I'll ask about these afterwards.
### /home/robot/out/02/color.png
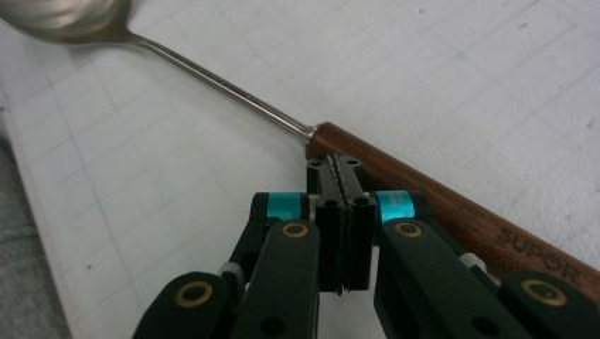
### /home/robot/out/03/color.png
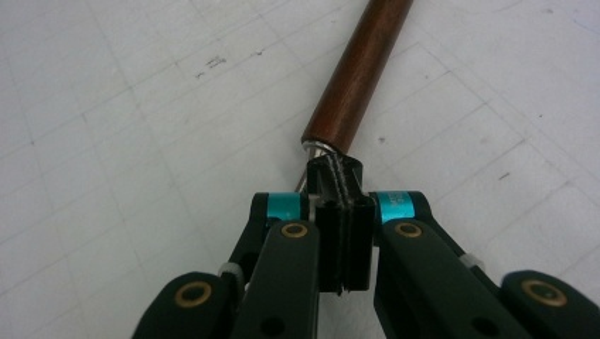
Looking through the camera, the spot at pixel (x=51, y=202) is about 0.124 metres away.
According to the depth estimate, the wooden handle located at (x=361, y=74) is 0.112 metres from the camera.
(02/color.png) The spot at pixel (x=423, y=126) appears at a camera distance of 0.123 metres.
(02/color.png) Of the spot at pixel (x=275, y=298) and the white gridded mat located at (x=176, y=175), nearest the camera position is the spot at pixel (x=275, y=298).
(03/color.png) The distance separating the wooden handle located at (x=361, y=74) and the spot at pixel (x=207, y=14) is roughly 0.091 metres.
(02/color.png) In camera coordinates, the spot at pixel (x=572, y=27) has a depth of 0.132 metres.
